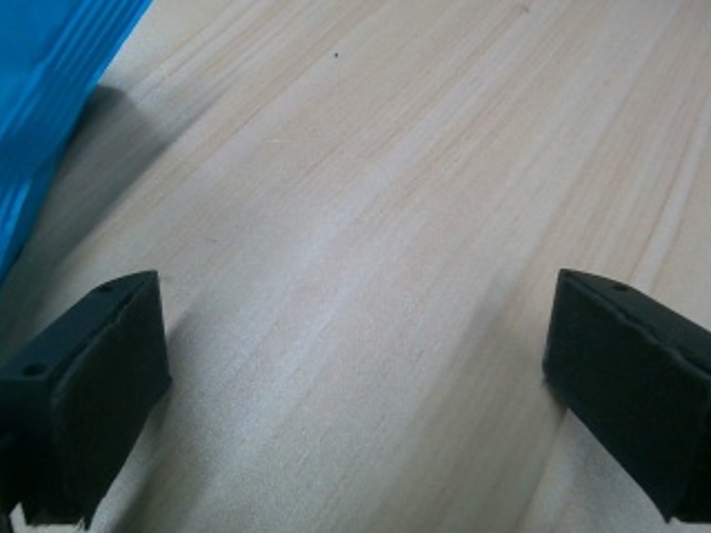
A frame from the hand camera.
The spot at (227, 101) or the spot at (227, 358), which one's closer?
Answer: The spot at (227, 358) is nearer.
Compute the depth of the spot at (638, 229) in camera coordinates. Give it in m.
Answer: The camera is 0.128 meters from the spot at (638, 229).
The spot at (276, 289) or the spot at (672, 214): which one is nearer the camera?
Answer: Closer: the spot at (276, 289)
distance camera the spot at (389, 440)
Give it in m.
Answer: That's 0.097 meters.
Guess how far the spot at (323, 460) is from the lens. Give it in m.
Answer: About 0.094 meters from the camera.
